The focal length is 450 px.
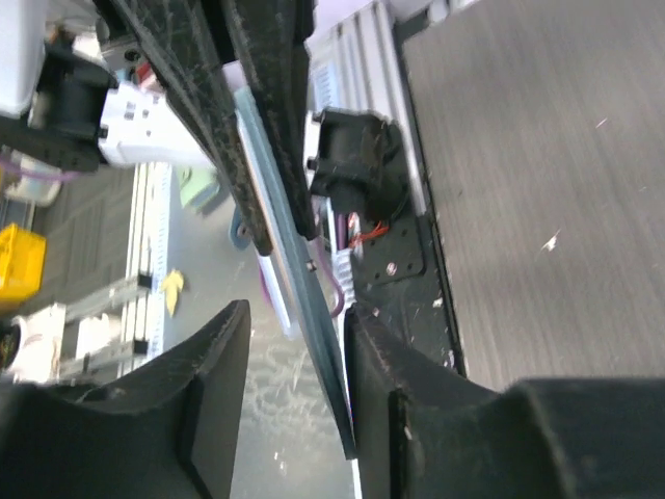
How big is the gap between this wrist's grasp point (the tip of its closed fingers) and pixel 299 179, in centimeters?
4.6

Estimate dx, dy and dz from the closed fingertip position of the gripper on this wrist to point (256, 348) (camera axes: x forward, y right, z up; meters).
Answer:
(0.440, -0.089, -0.112)

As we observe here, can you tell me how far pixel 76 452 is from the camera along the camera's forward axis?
0.134ft

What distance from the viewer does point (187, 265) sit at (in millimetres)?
722

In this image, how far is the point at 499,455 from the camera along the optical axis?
0.137ft

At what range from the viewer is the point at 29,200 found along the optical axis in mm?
3107

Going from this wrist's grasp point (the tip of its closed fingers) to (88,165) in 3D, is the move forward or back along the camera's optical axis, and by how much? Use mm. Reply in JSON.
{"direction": "forward", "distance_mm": 241}

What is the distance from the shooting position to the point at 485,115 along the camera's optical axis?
50.0 centimetres

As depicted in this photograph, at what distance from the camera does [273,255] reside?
134 mm

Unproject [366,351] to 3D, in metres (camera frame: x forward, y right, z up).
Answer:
(0.099, 0.007, -0.023)

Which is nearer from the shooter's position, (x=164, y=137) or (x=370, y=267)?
(x=164, y=137)

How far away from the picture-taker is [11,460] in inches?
1.25

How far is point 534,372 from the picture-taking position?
1.322 ft

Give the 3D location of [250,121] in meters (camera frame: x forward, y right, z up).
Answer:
(0.113, -0.021, 0.033)

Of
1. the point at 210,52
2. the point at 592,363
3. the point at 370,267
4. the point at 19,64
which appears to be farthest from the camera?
the point at 370,267

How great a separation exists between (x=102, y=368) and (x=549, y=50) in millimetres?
800

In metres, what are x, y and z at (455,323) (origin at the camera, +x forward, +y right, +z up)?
(0.457, 0.122, -0.075)

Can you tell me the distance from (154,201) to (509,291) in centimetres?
65.5

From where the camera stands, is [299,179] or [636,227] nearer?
[299,179]

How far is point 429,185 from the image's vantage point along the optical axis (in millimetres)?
517

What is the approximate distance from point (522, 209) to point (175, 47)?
0.407m

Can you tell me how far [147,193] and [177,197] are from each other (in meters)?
0.104

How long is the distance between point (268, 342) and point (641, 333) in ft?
1.291

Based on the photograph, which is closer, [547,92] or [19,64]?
[19,64]

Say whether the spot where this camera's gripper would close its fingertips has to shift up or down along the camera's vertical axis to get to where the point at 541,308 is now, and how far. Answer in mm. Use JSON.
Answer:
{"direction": "down", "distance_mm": 33}

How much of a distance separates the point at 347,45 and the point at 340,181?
13.13 inches

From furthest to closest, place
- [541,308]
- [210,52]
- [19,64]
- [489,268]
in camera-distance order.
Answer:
[489,268] → [541,308] → [19,64] → [210,52]
